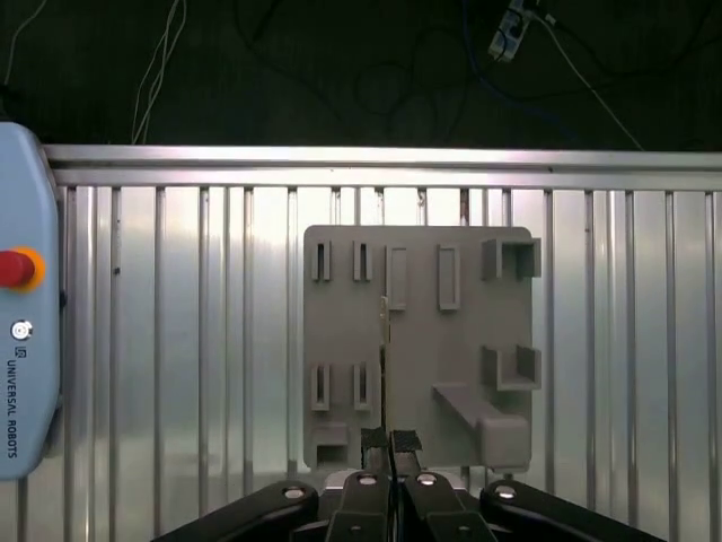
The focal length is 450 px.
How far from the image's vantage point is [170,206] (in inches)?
15.88

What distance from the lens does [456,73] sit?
125.1 centimetres

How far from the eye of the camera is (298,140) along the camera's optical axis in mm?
1228

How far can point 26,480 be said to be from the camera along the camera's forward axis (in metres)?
0.395

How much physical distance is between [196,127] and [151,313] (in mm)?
968

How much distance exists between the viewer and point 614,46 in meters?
1.276

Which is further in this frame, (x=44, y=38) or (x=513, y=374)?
(x=44, y=38)

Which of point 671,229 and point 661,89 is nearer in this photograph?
point 671,229

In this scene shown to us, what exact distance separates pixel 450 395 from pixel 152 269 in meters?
0.283

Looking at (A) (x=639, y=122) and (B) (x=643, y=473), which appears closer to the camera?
(B) (x=643, y=473)

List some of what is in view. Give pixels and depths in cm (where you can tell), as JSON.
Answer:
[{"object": "teach pendant", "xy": [24, 339], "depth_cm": 36.3}, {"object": "ram", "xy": [385, 350]}, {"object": "plate", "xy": [417, 339], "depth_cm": 40.2}]

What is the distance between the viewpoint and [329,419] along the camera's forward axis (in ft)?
1.302

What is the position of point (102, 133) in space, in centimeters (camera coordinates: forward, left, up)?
(121.2, 70.4, 39.4)

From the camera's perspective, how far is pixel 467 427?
0.298 meters

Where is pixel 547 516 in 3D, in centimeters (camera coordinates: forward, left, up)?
(9.8, -4.2, -5.3)

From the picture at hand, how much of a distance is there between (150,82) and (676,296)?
131.3cm

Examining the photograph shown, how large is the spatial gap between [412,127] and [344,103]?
19.9 cm

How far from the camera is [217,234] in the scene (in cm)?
40.5
